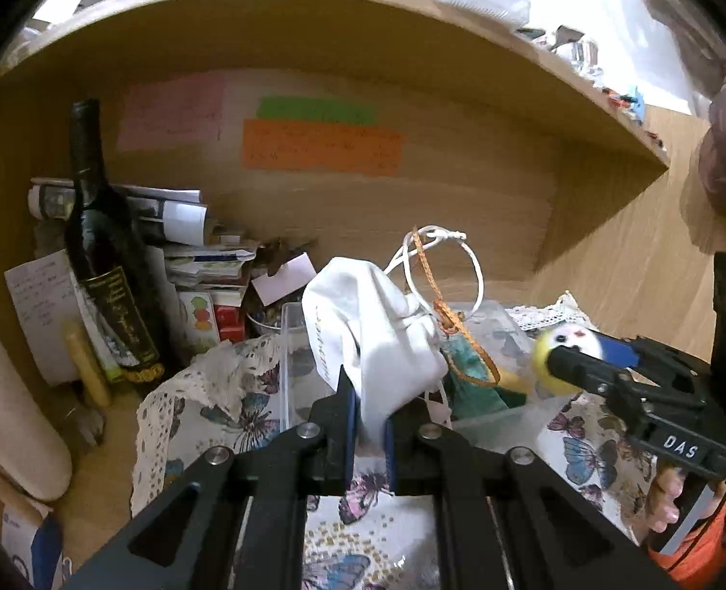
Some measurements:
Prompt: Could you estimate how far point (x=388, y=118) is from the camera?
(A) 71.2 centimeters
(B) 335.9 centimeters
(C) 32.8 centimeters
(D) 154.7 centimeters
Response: C

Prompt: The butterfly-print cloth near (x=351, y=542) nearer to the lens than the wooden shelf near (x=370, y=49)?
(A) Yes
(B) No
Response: A

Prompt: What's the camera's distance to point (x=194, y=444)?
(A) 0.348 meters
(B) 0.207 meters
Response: B

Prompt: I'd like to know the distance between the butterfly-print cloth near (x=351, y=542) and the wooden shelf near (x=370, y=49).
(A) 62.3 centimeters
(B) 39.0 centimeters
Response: B

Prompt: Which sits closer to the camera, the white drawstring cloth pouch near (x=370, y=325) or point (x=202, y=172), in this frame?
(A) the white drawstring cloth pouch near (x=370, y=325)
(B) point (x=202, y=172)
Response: A

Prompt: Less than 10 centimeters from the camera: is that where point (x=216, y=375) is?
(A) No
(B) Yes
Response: A

